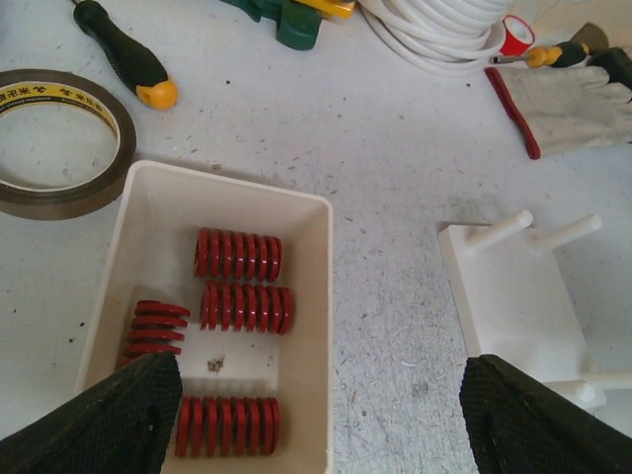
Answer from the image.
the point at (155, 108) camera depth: 11 in.
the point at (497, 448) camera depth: 3 in.
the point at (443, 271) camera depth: 13 in.
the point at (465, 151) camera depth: 16 in.
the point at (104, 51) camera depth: 11 in.
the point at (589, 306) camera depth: 15 in.
